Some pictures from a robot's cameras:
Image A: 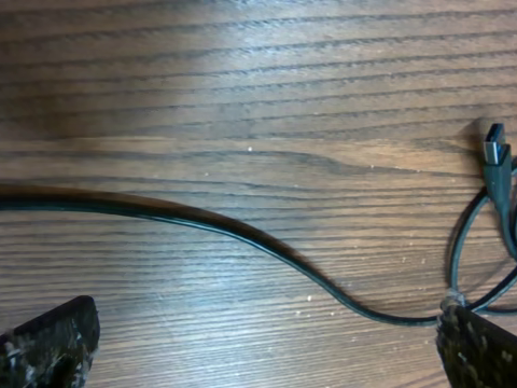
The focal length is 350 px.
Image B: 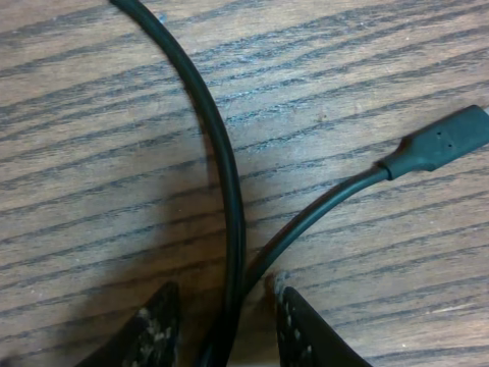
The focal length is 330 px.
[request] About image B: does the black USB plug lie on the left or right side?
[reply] right
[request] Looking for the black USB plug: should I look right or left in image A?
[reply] right
